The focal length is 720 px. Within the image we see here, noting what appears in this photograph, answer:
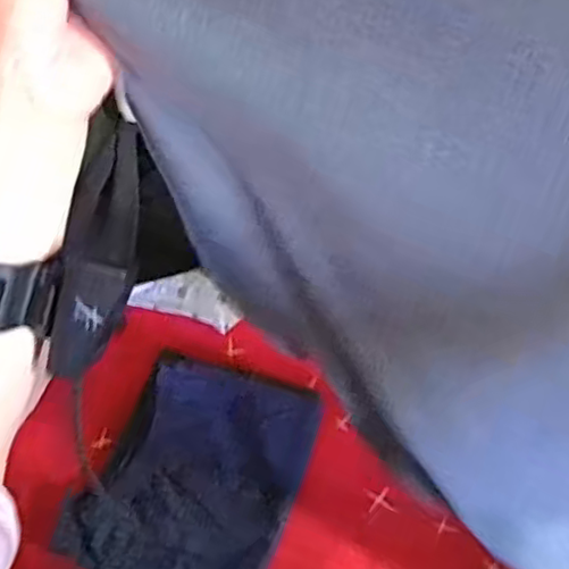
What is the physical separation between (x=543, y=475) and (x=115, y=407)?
18.32 inches

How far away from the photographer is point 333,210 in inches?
13.80

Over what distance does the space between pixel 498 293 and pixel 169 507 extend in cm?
46.8

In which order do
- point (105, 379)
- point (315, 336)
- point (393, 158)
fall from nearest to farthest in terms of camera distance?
point (393, 158)
point (315, 336)
point (105, 379)

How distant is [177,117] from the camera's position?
36.4 cm

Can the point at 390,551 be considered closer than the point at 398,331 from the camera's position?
No

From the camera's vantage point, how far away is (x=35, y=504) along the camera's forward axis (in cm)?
71.7

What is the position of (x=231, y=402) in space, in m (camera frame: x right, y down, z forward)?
(-0.054, 0.119, 0.748)

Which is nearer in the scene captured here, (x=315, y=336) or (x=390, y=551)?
(x=315, y=336)

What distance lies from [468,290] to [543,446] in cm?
20.0

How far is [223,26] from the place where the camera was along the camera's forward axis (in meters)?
0.30

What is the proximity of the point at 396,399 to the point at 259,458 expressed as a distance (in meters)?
0.31

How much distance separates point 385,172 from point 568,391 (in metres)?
0.21

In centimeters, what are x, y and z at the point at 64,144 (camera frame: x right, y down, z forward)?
(-10.7, -6.8, 34.9)

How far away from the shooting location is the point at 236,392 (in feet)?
2.48

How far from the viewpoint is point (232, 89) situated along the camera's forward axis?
32.9cm

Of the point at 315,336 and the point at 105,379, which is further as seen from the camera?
the point at 105,379

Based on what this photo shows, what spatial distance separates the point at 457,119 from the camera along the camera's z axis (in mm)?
281

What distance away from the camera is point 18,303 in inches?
14.36

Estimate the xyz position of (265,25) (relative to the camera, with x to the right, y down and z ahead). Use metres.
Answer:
(-0.008, -0.109, 0.295)

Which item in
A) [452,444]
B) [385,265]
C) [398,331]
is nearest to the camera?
[385,265]

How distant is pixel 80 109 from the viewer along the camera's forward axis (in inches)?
13.62

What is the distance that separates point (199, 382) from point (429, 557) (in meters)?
0.28
